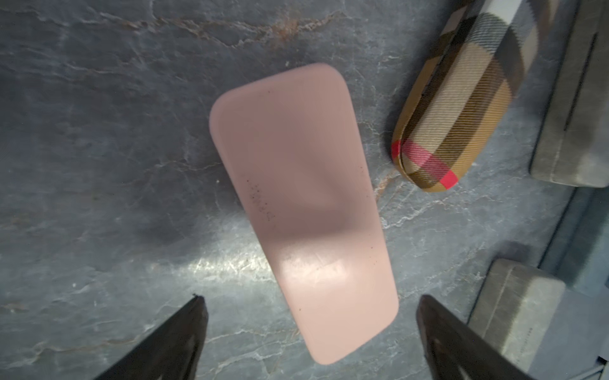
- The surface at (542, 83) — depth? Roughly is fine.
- 19 cm
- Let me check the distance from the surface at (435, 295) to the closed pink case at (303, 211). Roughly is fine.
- 18 cm
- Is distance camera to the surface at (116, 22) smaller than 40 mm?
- Nope
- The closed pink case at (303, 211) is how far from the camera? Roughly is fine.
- 11 cm
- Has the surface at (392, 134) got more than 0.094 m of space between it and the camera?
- Yep
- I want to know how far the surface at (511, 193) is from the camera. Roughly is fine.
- 21 cm
